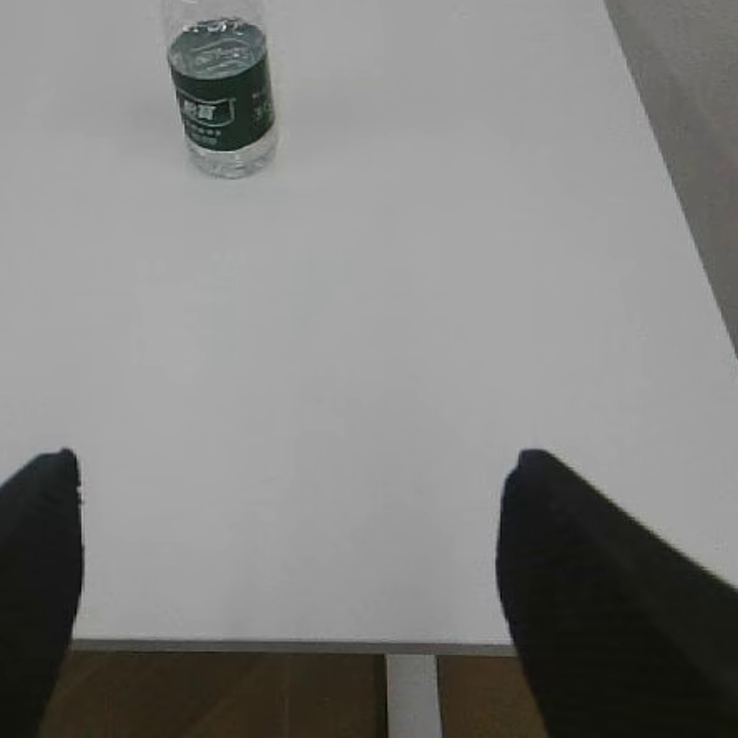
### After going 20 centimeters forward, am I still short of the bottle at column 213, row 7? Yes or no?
yes

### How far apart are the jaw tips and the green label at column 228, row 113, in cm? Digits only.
38

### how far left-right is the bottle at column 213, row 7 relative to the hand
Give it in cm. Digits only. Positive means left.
3

